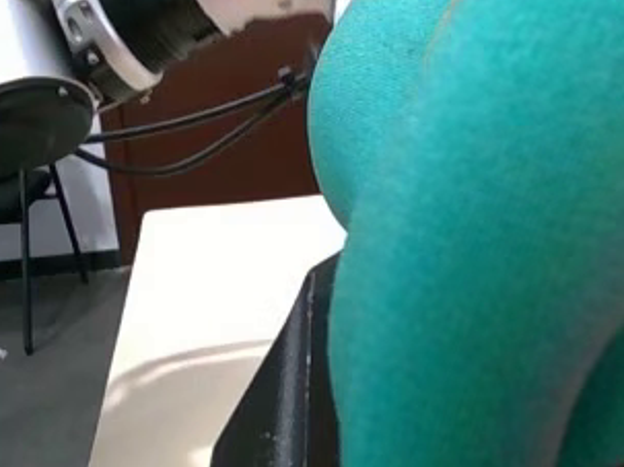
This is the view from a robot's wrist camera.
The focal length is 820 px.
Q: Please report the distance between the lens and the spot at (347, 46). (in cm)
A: 9.0 centimeters.
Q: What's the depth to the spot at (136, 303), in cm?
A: 57.2 centimeters.
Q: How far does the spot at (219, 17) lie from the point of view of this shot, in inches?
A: 15.3 inches.
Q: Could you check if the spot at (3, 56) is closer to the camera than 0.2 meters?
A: No.
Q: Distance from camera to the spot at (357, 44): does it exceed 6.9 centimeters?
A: Yes.
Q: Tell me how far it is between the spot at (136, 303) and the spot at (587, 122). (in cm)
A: 54.5 centimeters.
